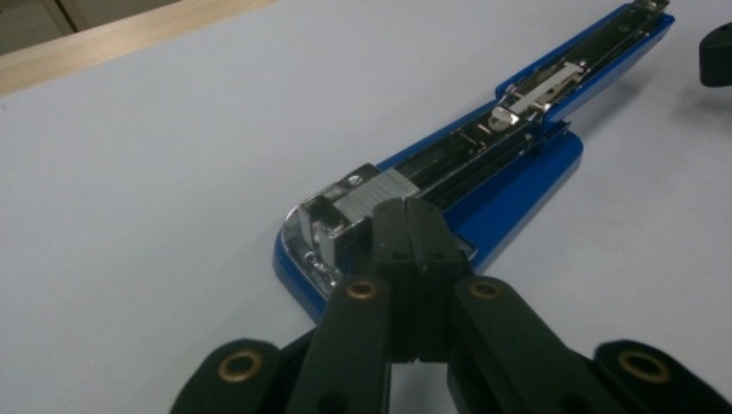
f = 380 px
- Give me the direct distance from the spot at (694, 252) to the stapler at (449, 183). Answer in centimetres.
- 10.1 cm
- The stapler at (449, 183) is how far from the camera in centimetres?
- 12.1 cm
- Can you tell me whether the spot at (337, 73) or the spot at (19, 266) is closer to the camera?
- The spot at (19, 266)
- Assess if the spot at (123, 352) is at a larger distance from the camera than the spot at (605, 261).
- No
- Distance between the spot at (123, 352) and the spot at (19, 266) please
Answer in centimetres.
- 5.7 cm
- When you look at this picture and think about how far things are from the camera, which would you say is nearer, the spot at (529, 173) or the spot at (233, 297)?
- The spot at (233, 297)
